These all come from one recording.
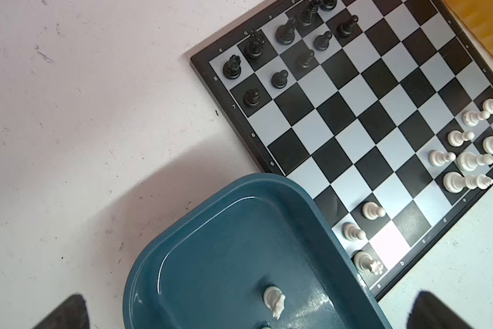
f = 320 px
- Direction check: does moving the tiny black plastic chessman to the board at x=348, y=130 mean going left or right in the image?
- Right
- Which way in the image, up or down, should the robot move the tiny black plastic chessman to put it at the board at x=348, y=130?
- Down
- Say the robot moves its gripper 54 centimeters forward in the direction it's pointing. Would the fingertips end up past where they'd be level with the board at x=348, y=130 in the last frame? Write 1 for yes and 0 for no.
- 1
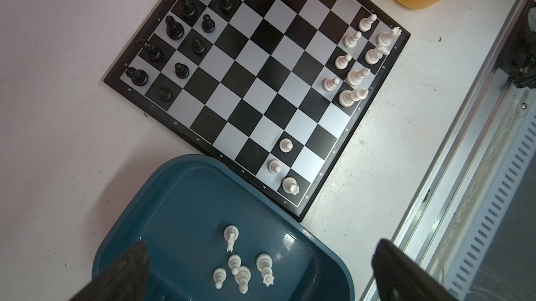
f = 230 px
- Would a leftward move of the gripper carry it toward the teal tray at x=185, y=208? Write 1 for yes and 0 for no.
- 1
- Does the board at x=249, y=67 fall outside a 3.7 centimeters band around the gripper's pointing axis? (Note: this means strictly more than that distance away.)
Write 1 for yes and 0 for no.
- 0
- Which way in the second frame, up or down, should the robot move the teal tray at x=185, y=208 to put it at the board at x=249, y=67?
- Up
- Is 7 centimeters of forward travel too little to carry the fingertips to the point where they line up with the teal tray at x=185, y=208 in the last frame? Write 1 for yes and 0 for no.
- 1
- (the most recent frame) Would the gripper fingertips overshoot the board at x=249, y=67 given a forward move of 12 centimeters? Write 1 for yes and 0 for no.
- 0
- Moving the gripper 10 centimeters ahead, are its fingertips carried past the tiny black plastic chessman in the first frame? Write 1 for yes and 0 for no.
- 0
